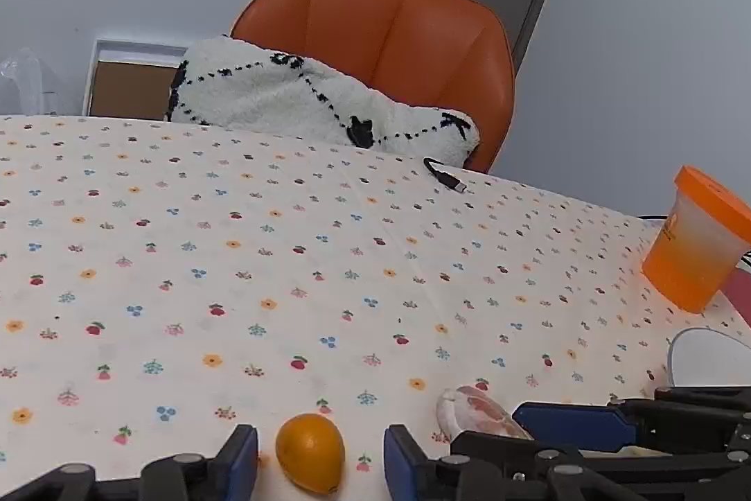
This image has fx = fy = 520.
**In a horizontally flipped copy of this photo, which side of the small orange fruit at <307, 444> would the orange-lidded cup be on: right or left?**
Left.

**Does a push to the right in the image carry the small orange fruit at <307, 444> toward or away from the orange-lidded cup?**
Toward.

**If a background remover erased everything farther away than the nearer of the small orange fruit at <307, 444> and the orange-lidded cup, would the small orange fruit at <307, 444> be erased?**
No.

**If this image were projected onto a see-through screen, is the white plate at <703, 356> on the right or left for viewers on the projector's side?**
Right.

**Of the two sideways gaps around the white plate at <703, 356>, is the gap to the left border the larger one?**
Yes.

